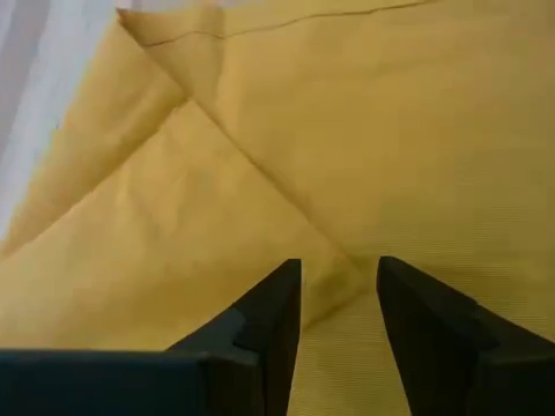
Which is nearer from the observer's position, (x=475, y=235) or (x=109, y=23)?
(x=475, y=235)

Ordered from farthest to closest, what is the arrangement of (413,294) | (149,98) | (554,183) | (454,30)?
1. (149,98)
2. (454,30)
3. (554,183)
4. (413,294)

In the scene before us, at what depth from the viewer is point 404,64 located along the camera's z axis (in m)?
0.138

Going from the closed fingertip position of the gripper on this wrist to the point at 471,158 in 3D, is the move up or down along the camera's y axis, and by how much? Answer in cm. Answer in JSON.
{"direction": "up", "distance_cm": 3.6}

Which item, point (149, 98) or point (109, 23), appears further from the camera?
point (109, 23)

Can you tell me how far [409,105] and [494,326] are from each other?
0.092 metres

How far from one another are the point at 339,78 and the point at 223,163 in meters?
0.057

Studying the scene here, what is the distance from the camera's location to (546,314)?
0.099m

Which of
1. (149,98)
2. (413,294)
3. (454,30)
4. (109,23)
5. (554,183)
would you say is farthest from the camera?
(109,23)

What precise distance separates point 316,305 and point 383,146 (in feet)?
0.198

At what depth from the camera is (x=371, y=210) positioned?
4.95 inches

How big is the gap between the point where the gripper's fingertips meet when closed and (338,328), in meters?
0.021

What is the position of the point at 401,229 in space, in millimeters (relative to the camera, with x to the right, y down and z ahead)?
(41, 7, 120)

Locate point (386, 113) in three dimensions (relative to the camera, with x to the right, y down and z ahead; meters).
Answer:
(0.040, -0.035, 0.134)

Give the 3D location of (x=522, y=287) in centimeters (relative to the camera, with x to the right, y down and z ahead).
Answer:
(7.2, 2.3, 10.3)

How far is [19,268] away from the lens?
6.67 inches

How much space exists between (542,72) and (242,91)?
0.112 meters

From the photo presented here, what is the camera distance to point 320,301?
12.2 cm

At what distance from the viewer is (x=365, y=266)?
12.1 cm

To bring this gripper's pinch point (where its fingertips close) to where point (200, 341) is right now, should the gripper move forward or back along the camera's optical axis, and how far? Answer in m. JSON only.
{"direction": "back", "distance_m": 0.047}

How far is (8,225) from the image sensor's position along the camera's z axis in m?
0.178

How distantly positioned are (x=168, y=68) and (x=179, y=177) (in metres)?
0.056

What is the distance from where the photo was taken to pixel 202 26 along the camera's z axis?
0.179m

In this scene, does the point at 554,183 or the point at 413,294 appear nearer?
the point at 413,294

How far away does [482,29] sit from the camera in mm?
131

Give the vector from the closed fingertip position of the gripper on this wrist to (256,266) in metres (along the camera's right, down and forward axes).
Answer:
(-0.027, 0.000, 0.025)

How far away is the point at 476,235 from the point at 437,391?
0.198 feet
